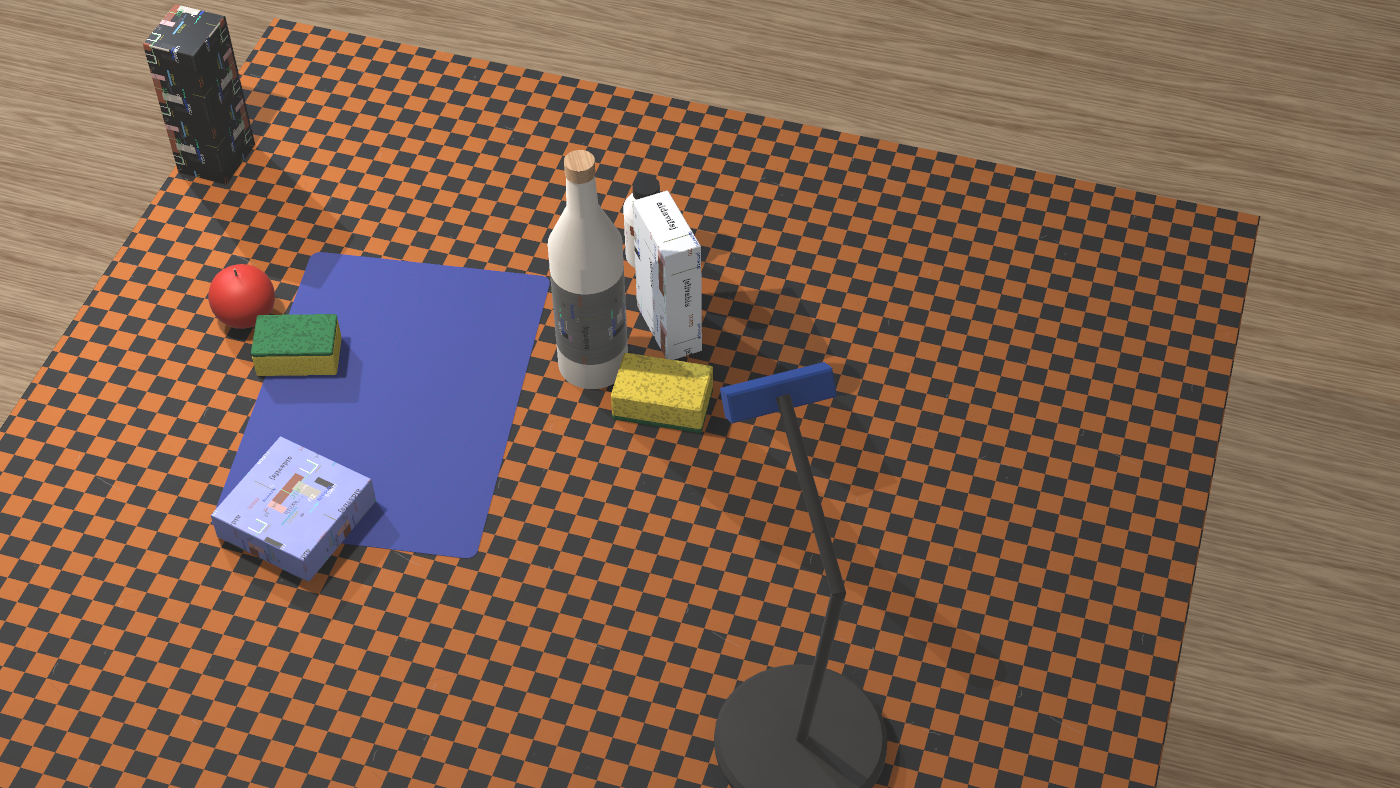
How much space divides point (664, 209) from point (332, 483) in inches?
17.47

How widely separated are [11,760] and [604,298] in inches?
28.53

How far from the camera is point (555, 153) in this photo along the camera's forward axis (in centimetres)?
245.2

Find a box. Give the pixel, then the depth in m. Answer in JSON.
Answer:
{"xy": [294, 508], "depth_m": 2.069}

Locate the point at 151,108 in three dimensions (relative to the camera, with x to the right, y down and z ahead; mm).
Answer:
(-974, -507, 3671)

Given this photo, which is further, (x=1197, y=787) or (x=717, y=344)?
(x=1197, y=787)

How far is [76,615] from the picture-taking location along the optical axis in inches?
80.13

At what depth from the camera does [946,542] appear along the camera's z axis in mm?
2085

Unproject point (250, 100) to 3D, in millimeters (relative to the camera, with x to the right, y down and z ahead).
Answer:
(-547, -357, 2515)

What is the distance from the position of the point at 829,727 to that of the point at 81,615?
0.744m

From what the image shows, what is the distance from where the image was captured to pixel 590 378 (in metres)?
2.204

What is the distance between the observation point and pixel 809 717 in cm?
186.2

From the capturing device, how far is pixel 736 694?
6.404ft

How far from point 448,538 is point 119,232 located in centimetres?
161.5

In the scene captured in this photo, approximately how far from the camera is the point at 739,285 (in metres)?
2.313

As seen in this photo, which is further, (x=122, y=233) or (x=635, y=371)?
(x=122, y=233)

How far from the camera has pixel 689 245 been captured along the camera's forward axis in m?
2.125

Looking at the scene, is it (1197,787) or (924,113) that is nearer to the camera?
(1197,787)
